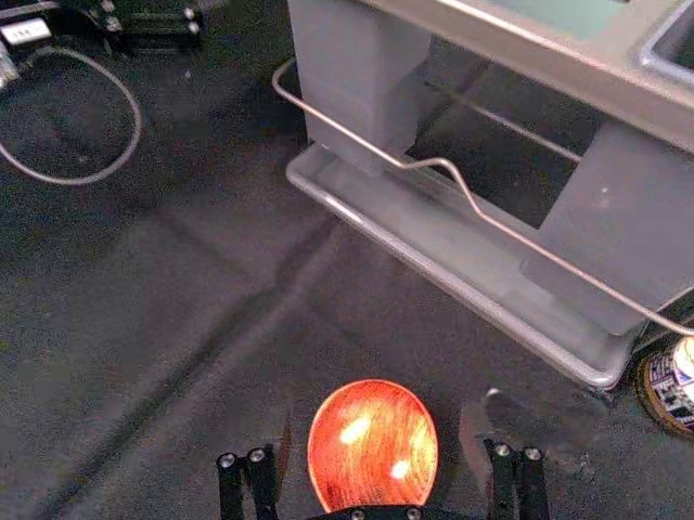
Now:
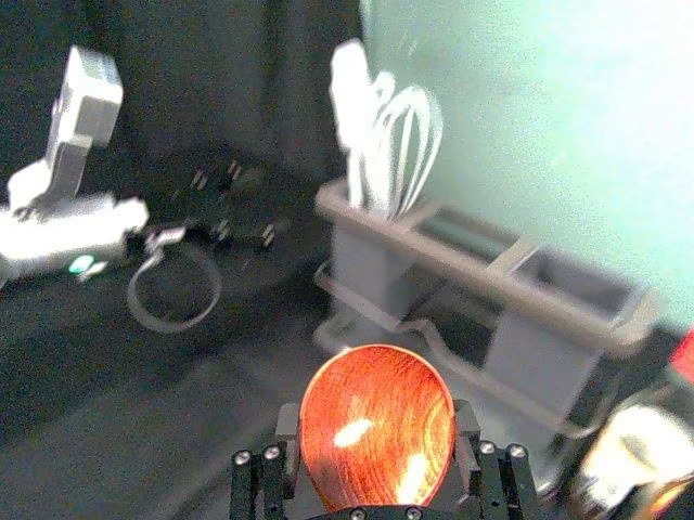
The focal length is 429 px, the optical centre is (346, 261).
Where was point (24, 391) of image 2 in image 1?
out of view
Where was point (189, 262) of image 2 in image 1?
[103, 77]
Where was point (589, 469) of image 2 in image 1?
[681, 363]
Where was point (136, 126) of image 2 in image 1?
out of view
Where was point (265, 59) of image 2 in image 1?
out of view
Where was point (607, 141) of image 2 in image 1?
out of view
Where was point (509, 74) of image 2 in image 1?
out of view
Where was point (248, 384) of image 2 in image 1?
[200, 250]
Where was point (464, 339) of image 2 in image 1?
[495, 167]
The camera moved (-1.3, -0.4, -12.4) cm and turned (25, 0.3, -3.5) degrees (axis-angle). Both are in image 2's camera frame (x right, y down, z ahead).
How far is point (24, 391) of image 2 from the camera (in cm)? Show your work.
In image 1: out of view, so can't triangulate
Depth by eye ≈ 36.9 cm
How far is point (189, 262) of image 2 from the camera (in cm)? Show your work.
In image 1: (103, 77)
Lens distortion: small
With the camera's turn undone = (103, 77) rotated by (-25, -0.3, 3.5) degrees = (127, 261)
Shift in x = 127 - 189 = -62 px
Pixels from centre = 127 - 346 = -219 px
Depth = (focal length * move right - pixels from centre * move ahead) / shift = (429 * (-1.3) - (-219) * (-12.4)) / (-62) = (-557.7 - 2715.6) / (-62) = -3273.3 / (-62) = 52.8 cm
